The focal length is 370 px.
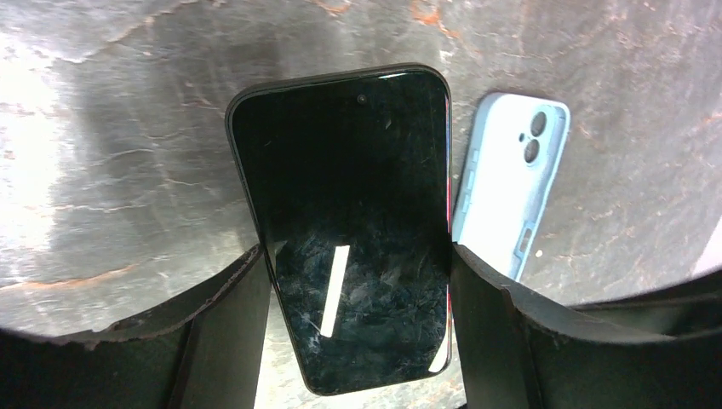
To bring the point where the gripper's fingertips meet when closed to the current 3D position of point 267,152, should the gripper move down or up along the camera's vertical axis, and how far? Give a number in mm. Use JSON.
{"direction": "up", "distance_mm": 36}

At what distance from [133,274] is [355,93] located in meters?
0.112

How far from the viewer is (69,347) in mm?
42

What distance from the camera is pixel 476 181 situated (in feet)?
0.727

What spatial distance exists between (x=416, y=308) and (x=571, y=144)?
0.648 ft

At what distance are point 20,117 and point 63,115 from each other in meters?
0.010

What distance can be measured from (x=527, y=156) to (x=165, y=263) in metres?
0.221

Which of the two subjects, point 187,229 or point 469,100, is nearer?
point 187,229

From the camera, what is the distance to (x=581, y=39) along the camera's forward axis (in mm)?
232

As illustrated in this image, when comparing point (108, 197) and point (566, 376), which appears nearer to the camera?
point (566, 376)

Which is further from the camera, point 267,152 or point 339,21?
point 339,21

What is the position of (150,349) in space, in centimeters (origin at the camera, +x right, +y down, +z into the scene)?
(-3.4, 2.3, 5.7)

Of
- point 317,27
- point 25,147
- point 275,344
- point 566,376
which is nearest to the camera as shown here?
point 566,376

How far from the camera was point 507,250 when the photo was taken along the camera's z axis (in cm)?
27.7

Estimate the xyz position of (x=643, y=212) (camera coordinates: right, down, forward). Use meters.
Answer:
(0.295, 0.008, 0.388)

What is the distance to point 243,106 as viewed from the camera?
0.370 feet

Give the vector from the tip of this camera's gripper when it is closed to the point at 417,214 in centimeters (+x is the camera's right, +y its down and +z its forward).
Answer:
(2.1, -1.5, -1.1)

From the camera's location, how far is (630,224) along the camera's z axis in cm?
38.2

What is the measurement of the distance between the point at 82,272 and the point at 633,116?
38.1cm

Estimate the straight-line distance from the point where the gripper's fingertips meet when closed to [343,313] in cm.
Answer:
2.7

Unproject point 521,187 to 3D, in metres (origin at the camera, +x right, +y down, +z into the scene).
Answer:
(0.108, -0.012, 0.255)

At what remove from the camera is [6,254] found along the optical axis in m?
0.121

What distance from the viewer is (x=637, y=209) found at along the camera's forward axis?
0.376 meters

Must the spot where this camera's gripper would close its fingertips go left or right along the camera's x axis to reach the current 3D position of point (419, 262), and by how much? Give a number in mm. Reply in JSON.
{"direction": "right", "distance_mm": 23}

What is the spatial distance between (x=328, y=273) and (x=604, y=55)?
24.6cm

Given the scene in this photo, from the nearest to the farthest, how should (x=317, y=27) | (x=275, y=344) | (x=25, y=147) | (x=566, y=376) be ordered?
(x=566, y=376) < (x=25, y=147) < (x=317, y=27) < (x=275, y=344)

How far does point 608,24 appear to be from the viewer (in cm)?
24.1
